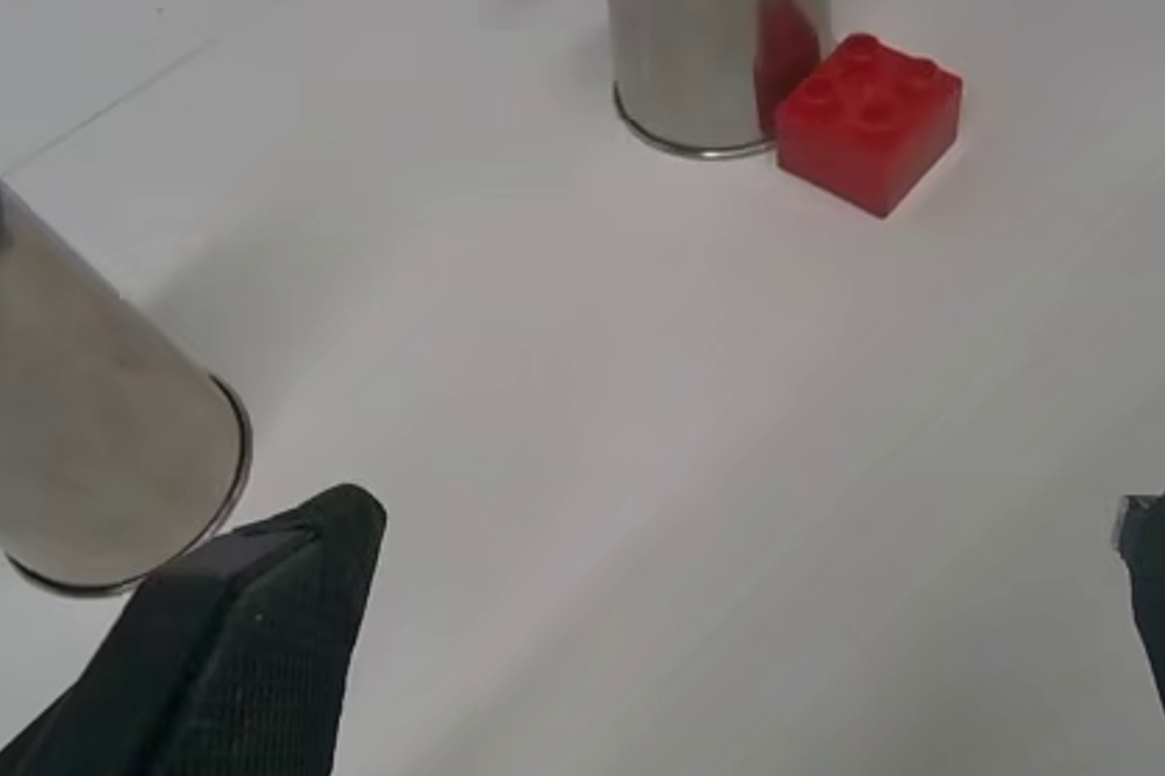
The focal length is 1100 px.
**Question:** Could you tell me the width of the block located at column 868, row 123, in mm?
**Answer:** 35mm.

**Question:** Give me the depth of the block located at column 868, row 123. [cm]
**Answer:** 24.5cm.

